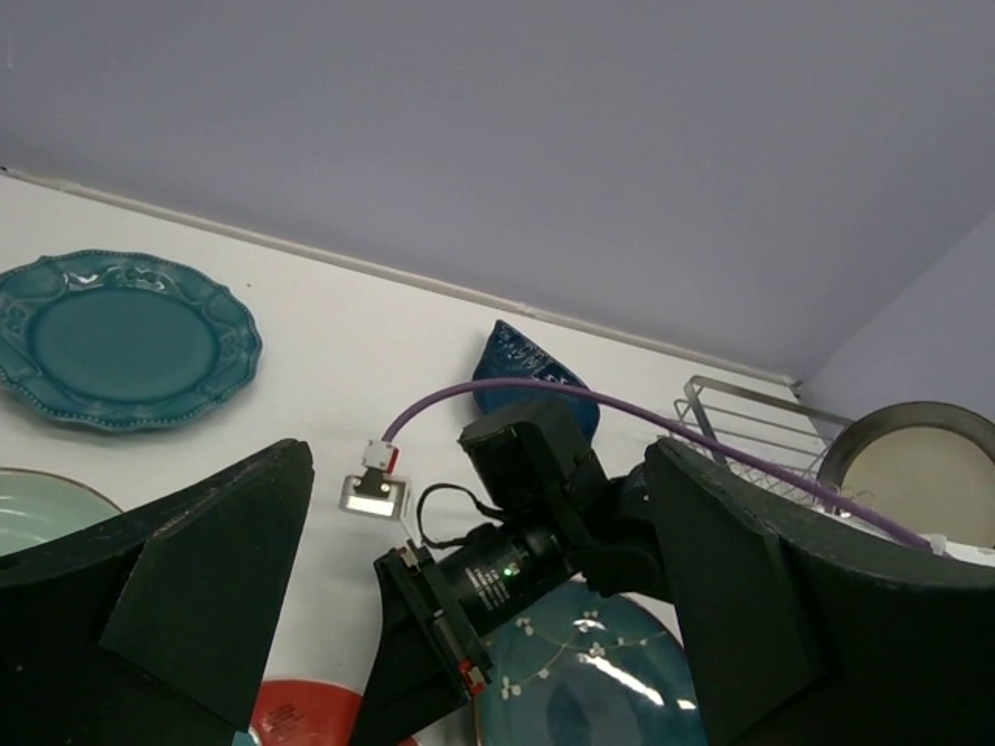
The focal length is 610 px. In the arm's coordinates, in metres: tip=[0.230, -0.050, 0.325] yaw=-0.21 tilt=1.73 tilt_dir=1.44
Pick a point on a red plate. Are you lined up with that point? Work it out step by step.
Red plate: pixel (299, 714)
Spot straight below the gripper: below the image
Error right in the image ≈ 0.008 m
Error up in the image ≈ 0.041 m
Image right, in the arm's axes = (cos(yaw), sin(yaw)) = (cos(-0.21), sin(-0.21)) = (0.978, -0.208)
Image up, in the arm's axes = (-sin(yaw), cos(yaw)) = (0.208, 0.978)
Move = error right · image right + error up · image up = 0.008 · (0.978, -0.208) + 0.041 · (0.208, 0.978) = (0.016, 0.038) m
New position = tip + move = (0.230, -0.050) + (0.016, 0.038) = (0.246, -0.012) m
Length of the move = √(0.016² + 0.038²) = 0.041 m
Lined up (within 0.02 m)? 0.041 ≥ 0.02, so no
